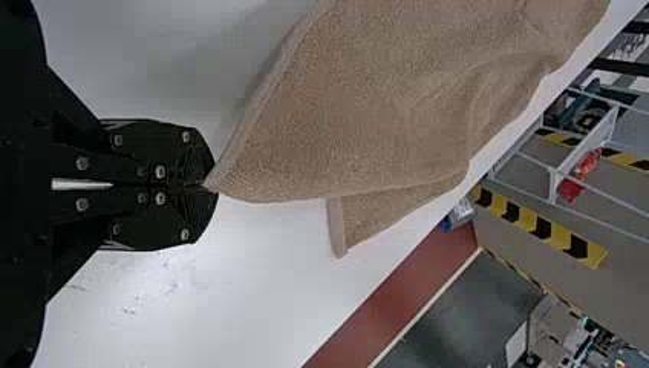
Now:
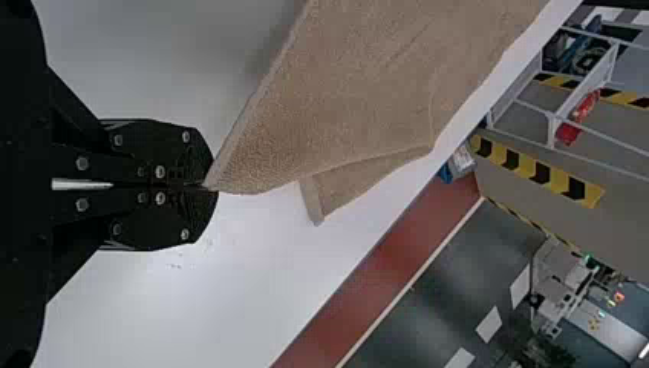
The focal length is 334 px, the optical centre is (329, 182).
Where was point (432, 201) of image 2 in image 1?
[429, 248]
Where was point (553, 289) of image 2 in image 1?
[550, 350]
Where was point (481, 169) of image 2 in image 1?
[480, 219]
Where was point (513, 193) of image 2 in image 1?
[512, 247]
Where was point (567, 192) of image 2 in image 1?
[568, 250]
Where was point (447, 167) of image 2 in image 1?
[447, 215]
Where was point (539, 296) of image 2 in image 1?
[536, 357]
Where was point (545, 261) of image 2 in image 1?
[542, 320]
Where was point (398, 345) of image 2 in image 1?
out of view
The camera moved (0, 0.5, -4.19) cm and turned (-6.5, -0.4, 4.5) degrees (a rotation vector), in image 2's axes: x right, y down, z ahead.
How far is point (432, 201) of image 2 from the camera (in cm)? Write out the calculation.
In image 1: (429, 248)
Lens distortion: small
With the camera's turn undone = (429, 248) rotated by (6.5, 0.4, -4.5) degrees = (433, 201)
Shift in x = 433 - 432 = 1 px, too small to triangulate
Depth ≈ 239.7 cm
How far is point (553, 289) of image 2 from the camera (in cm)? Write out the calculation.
In image 1: (550, 350)
Lens distortion: small
With the camera's turn undone = (550, 350) rotated by (6.5, 0.4, -4.5) degrees = (554, 289)
Shift in x = 554 - 553 = 1 px, too small to triangulate
Depth ≈ 663.3 cm
